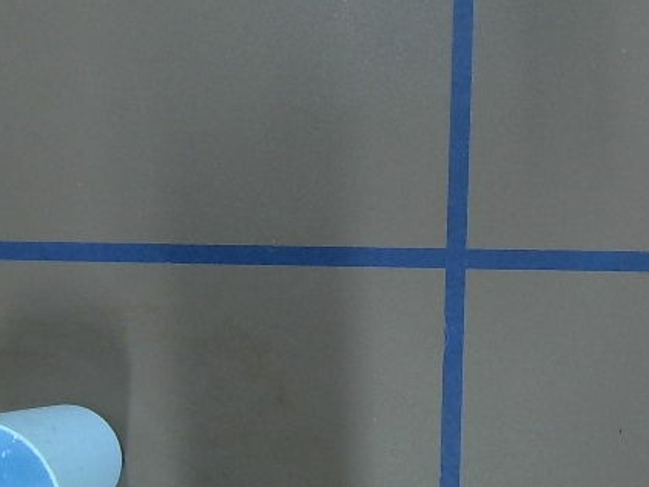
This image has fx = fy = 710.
Q1. In this picture, how far from the camera is point <346, 165>?
A1. 14.2 in

Q2. Give me the depth of point <521, 395>.
A2. 13.7 in

Q3. So how far away from us is point <174, 287> in this picture?
A3. 14.7 in

